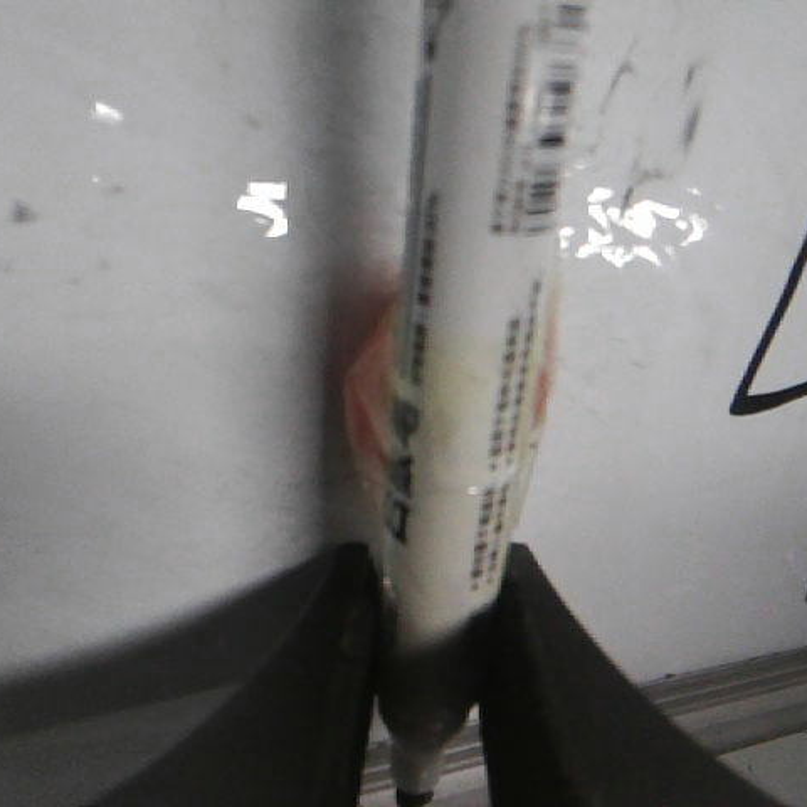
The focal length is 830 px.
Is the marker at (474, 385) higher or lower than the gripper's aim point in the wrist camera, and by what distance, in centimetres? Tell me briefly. About 3.9 cm up.
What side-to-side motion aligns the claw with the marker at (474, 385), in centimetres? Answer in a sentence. That's 0.5 cm right.
